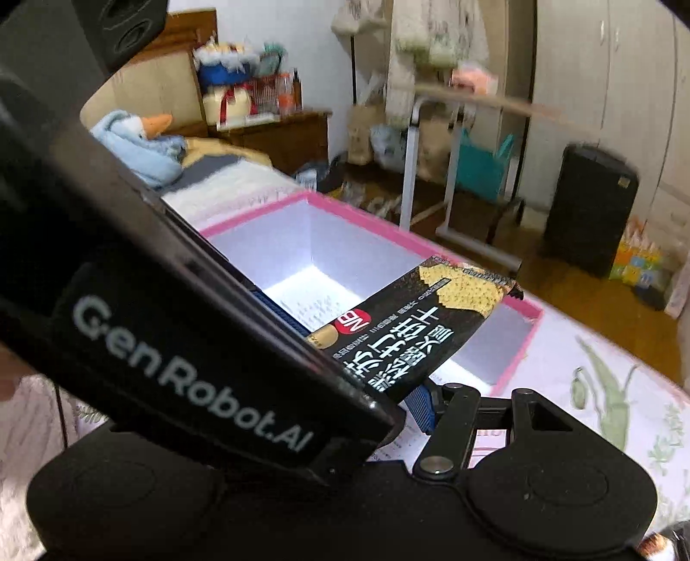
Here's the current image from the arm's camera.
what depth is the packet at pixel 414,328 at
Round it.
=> From the lens, the packet at pixel 414,328 is about 0.15 metres away.
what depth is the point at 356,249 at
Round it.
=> From the lens, the point at 356,249 is about 0.39 metres away.
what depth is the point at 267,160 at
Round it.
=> From the lens, the point at 267,160 is about 1.02 metres away.
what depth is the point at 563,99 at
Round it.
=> From the lens, the point at 563,99 is about 0.96 metres away.
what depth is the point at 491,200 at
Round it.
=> From the lens, the point at 491,200 is about 1.33 metres away.
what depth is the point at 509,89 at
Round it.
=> From the lens, the point at 509,89 is about 1.17 metres away.
